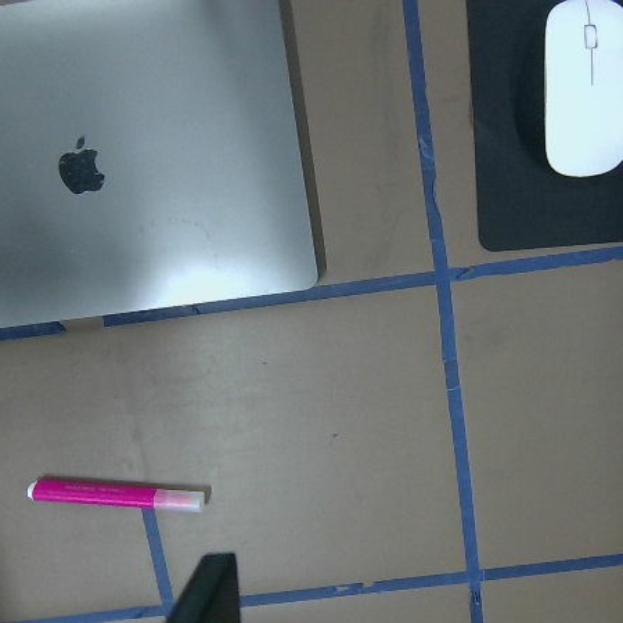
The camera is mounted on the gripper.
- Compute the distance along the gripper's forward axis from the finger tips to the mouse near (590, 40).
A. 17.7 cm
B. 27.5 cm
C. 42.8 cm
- B
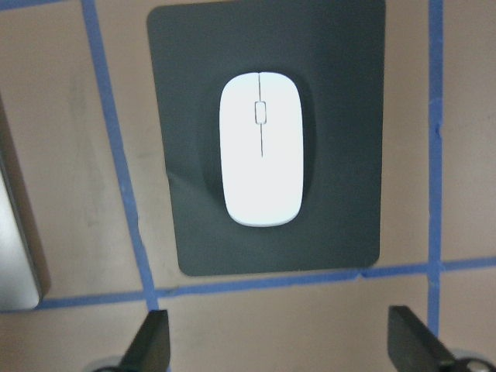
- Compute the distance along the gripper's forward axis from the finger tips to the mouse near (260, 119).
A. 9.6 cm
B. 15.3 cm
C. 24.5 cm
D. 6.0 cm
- A
